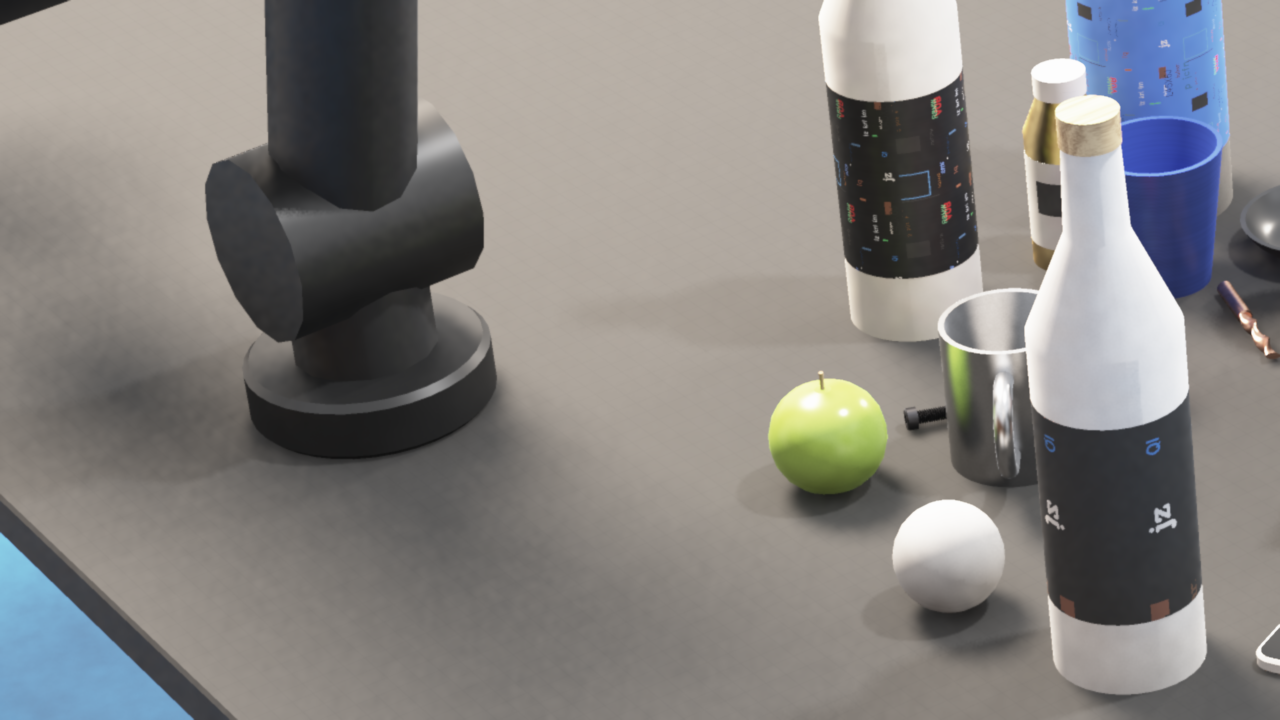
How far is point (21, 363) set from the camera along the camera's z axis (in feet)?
9.12

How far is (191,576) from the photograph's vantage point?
254.5cm

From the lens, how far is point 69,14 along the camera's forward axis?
3.21 metres

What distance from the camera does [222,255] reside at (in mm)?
2652

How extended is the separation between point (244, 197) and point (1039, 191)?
456 mm

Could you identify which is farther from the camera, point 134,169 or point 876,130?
point 134,169

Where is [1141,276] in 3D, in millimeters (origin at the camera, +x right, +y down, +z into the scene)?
(237, -39, 2256)

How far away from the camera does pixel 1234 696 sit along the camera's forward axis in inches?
91.71

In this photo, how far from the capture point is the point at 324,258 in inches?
101.41

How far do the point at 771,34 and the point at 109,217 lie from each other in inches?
17.48

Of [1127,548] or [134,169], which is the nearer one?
[1127,548]

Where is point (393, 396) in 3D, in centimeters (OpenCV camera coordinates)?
(-13.5, 2.0, 262.0)

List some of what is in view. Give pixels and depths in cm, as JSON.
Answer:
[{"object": "bolt", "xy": [923, 416], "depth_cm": 258.9}, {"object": "bottle", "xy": [1112, 434], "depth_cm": 227.1}]

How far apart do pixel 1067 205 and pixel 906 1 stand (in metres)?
0.37

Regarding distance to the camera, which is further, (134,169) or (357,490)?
(134,169)

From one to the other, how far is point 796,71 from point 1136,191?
0.41 meters

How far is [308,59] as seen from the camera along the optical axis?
2.52 meters

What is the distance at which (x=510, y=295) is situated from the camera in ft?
9.13
